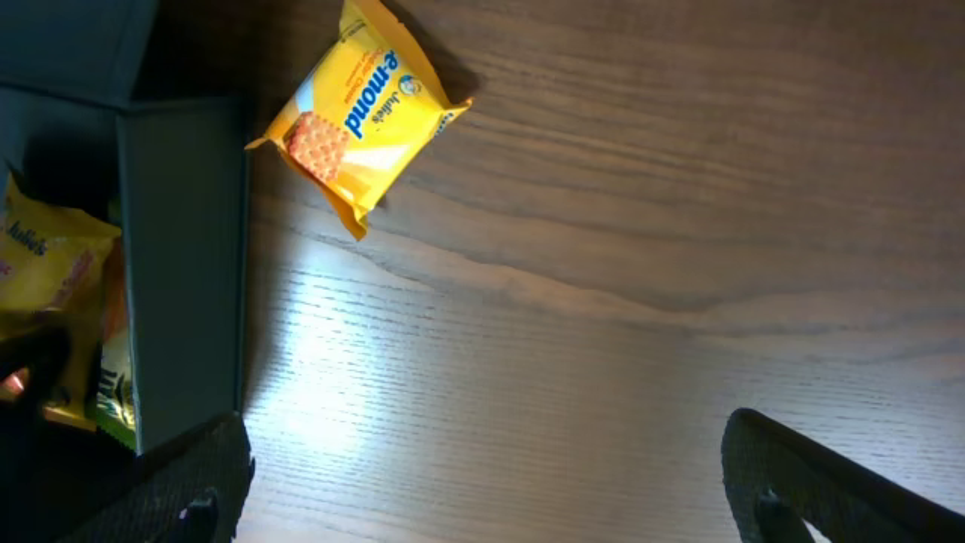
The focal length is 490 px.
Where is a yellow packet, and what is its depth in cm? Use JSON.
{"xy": [367, 112], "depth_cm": 18.8}
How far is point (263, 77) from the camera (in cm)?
20.5
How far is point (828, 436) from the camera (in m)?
0.278
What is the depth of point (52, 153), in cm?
21.3
